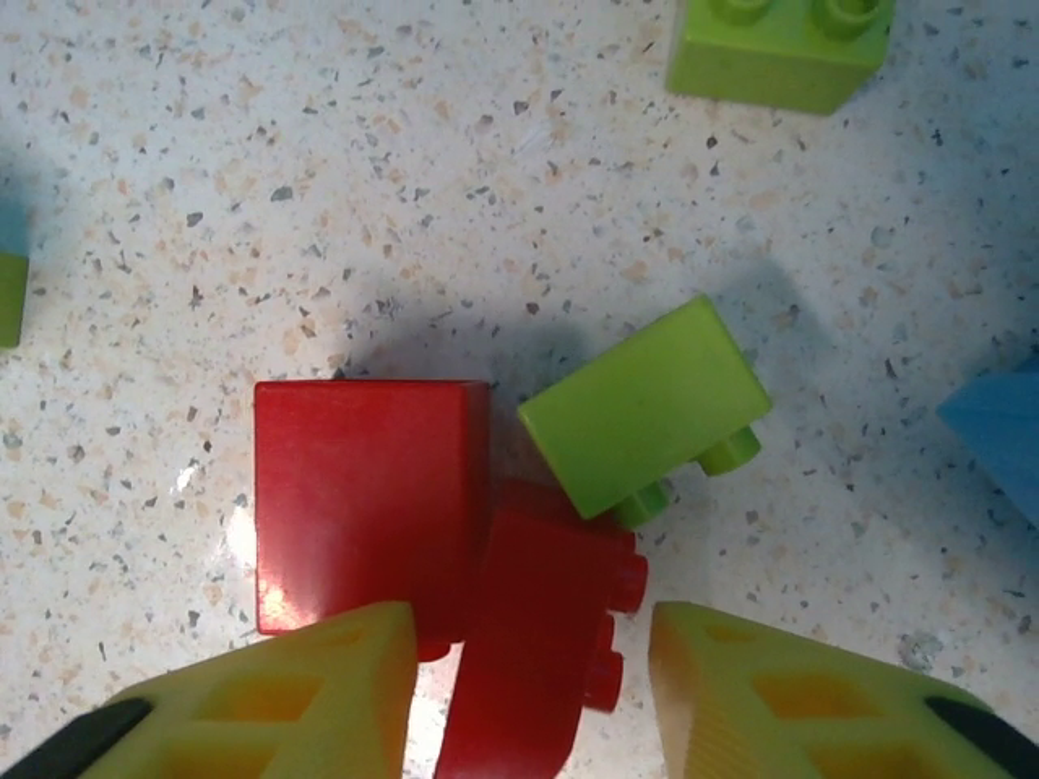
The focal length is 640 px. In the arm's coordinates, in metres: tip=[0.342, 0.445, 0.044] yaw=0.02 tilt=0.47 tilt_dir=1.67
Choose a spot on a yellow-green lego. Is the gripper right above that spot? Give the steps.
Yellow-green lego: pixel (799, 55)
Where the gripper would land: (531, 631)
Gap right in the image: about 0.044 m
Gap up in the image: about 0.087 m
Image right, in the arm's axes = (cos(yaw), sin(yaw)) = (cos(0.02), sin(0.02)) = (1.000, 0.020)
Image up, in the arm's axes = (-sin(yaw), cos(yaw)) = (-0.020, 1.000)
Move = gap right * image right + gap up * image up = 0.044 * (1.000, 0.020) + 0.087 * (-0.020, 1.000) = (0.042, 0.088) m
New position = tip + move = (0.342, 0.445) + (0.042, 0.088) = (0.384, 0.533) m
Distance to move = sqrt(0.042^2 + 0.088^2) = 0.098 m
Lined up (within 0.02 m)? 0.098 >= 0.02, so no
